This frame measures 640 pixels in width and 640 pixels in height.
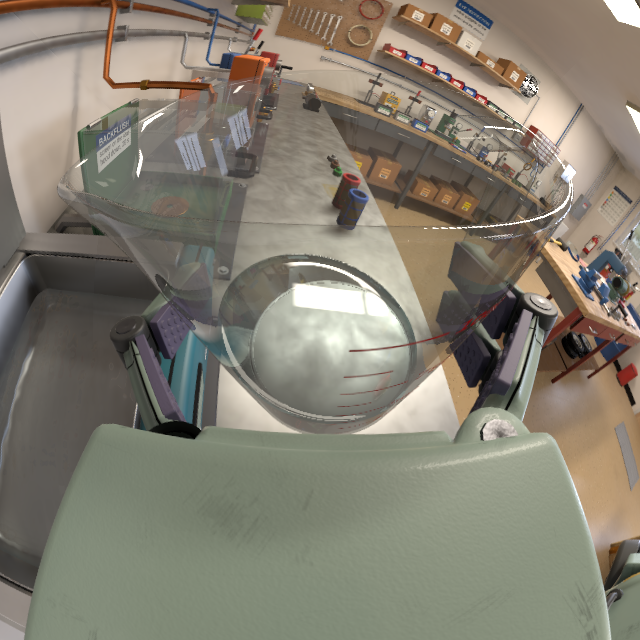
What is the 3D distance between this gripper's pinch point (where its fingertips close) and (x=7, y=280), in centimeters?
28.3

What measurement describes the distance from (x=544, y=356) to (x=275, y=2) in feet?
10.04

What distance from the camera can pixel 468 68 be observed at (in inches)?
80.30

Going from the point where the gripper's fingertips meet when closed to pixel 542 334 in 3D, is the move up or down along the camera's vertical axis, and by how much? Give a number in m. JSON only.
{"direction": "down", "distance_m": 0.022}

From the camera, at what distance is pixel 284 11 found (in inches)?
61.74

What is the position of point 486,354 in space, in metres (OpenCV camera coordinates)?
(0.062, 0.013, 0.095)

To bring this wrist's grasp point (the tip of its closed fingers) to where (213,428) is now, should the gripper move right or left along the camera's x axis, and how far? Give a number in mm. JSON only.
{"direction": "left", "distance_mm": 22}

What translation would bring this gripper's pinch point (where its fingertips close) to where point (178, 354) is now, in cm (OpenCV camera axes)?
(-9.7, 4.0, 4.5)

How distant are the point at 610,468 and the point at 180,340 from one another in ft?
12.55

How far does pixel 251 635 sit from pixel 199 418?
0.21 metres

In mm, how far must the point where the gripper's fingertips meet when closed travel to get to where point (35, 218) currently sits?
540

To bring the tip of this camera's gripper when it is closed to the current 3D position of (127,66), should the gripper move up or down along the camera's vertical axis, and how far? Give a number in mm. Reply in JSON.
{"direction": "up", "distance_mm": 593}

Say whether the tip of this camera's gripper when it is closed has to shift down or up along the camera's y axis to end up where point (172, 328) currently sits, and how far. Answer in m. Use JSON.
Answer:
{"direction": "down", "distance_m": 0.021}

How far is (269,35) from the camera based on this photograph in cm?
178.3

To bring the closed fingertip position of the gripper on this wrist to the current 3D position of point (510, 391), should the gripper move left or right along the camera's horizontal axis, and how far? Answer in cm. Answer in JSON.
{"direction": "right", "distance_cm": 3.8}

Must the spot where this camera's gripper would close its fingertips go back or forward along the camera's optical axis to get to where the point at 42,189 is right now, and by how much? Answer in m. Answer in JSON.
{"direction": "forward", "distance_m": 0.166}

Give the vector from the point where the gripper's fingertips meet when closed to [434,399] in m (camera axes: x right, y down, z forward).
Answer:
(0.166, 0.135, 0.264)

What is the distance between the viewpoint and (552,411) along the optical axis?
5.951ft

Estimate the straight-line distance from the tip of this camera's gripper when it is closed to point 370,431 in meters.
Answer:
0.26

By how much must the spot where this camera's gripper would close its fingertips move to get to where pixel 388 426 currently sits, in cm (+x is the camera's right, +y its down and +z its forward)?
(8.4, 15.4, 21.6)
